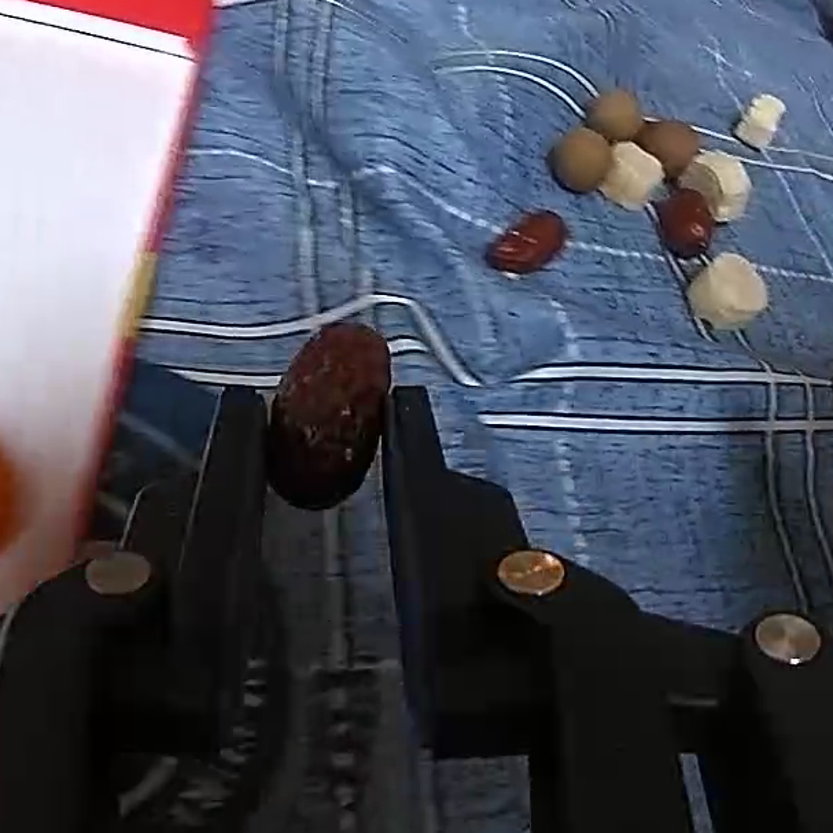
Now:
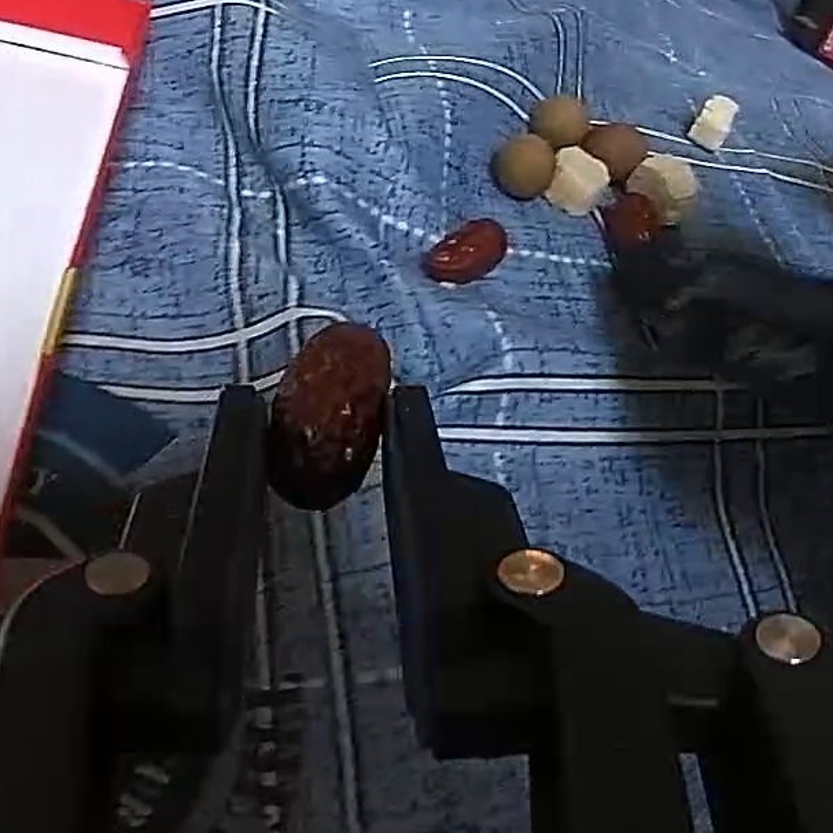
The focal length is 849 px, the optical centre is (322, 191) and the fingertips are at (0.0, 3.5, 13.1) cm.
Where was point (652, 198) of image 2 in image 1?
[704, 194]
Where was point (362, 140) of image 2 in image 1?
[427, 132]
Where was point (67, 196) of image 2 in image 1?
[136, 183]
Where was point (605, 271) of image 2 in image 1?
[661, 264]
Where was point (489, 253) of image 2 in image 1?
[549, 245]
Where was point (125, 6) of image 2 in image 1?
out of view
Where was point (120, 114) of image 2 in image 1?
[187, 103]
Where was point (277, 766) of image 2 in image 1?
[351, 747]
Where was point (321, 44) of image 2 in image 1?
[384, 37]
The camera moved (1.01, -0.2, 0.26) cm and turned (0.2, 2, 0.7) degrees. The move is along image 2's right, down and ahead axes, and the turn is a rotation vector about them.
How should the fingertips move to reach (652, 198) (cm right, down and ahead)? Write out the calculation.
Same point in image 1: (704, 194)
Lens distortion: too large to triangulate
Depth ≈ 27.5 cm
Right of the camera ≈ 11.3 cm
Down from the camera ≈ 0.2 cm
Offset = (right, down, depth) − fingertips = (11.3, 0.2, 27.5) − (0.0, 3.5, 13.1) = (11.3, -3.3, 14.4) cm
Between the fingers? no
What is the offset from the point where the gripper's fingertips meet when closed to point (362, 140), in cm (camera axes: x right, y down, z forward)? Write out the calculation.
Same point in image 1: (427, 132)
Lens distortion: small
With the camera's turn undone = (427, 132) rotated by (-0.2, -2, -0.7) degrees = (396, 134)
Disparity in x = 396 − 362 = 34 px
Pixels from centre = 396 − 322 = 74 px
Depth = (focal length × move right − pixels from centre × move ahead) ÷ disparity = (849 × 1.01 − 74 × 0.26) ÷ 34 = (857.49 − 19.24) ÷ 34 = 838.25 ÷ 34 = 24.7 cm
Right of the camera = (x − centre x) × depth ÷ focal length = (362 − 322) × 24.7 ÷ 849 = 1.2 cm
Down from the camera = (y − centre y) × depth ÷ focal length = (140 − 191) × 24.7 ÷ 849 = -1.5 cm
Offset = (right, down, depth) − fingertips = (1.2, -1.5, 24.7) − (0.0, 3.5, 13.1) = (1.2, -5.0, 11.6) cm
Between the fingers? no
